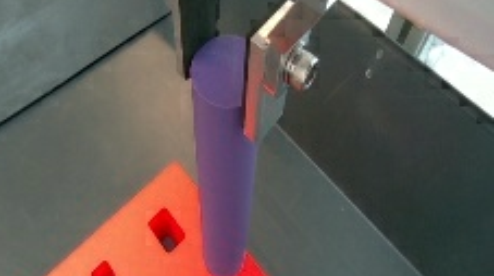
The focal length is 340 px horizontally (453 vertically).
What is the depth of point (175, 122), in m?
0.477
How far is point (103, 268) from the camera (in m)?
0.339
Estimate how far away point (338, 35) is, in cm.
35.9
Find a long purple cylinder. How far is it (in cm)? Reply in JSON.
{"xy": [225, 159], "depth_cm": 16.8}
